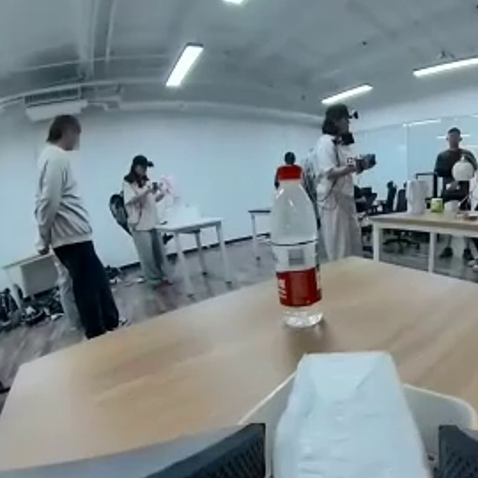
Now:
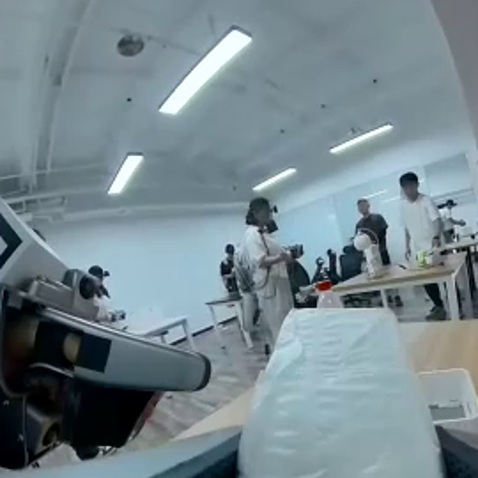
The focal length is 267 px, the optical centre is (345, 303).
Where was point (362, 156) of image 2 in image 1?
[448, 88]
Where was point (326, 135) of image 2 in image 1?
[413, 55]
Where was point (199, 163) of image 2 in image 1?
[268, 66]
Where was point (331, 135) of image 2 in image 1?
[419, 56]
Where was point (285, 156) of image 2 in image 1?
[364, 71]
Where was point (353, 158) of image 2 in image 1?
[438, 88]
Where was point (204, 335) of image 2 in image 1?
[239, 245]
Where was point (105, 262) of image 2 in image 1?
[152, 154]
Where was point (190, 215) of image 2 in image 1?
[251, 119]
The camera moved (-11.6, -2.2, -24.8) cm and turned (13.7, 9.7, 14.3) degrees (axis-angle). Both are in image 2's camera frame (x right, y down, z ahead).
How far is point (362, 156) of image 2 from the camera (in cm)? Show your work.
In image 1: (448, 88)
Lens distortion: too large to triangulate
Estimated depth ≈ 517.2 cm
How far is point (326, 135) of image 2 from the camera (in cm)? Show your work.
In image 1: (413, 55)
Lens distortion: too large to triangulate
Estimated depth ≈ 488.3 cm
